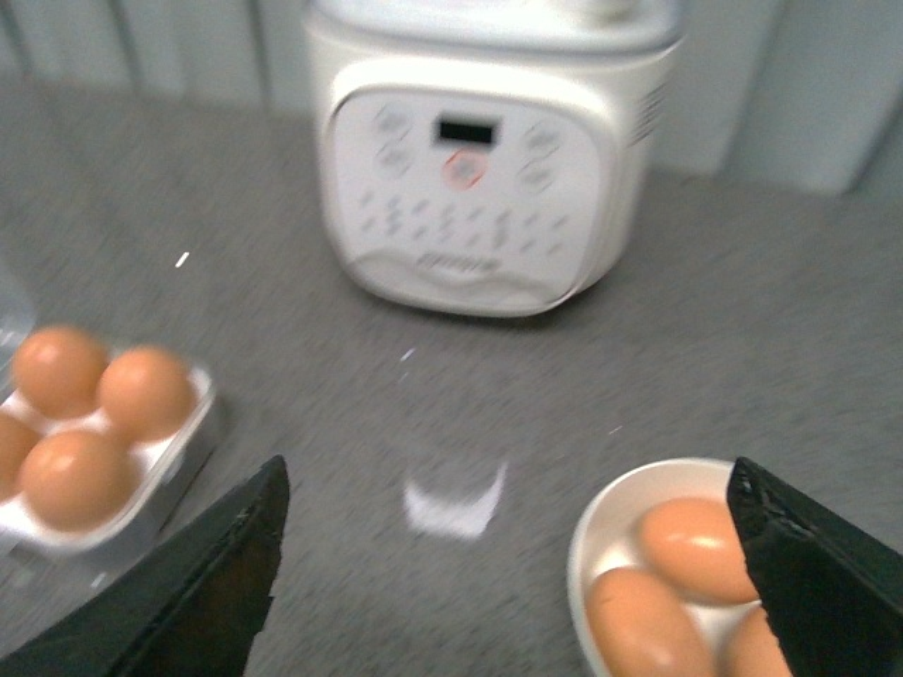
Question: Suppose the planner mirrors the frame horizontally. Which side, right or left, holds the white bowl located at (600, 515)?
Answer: Left

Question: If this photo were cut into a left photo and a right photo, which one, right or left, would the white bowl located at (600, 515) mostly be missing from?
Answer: Left

